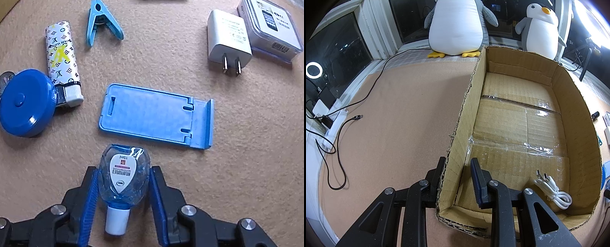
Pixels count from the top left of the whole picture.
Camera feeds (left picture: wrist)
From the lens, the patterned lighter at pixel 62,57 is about 13.5 cm away.
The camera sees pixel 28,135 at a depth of 11.7 cm.
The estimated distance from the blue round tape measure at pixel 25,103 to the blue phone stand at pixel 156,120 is 9.1 cm.
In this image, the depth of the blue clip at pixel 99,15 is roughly 15.1 cm.
